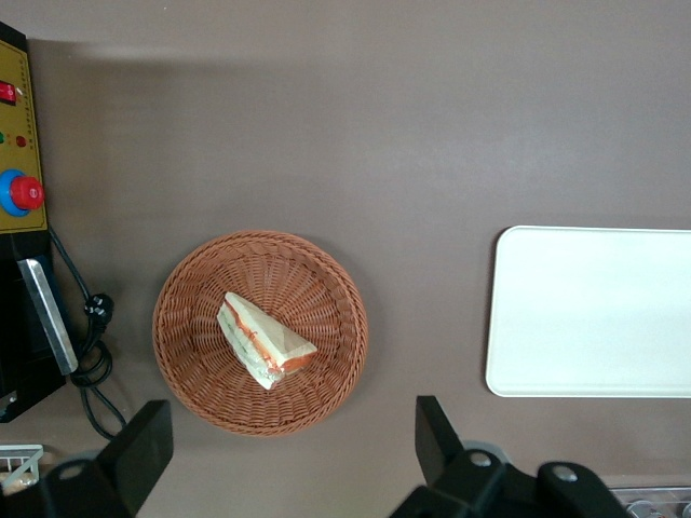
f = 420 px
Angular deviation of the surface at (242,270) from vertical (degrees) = 87
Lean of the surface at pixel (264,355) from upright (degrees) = 49
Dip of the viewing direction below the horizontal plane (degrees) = 83
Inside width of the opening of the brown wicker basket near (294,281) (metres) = 0.272
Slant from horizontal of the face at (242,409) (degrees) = 54
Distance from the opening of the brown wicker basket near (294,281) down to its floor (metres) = 0.047
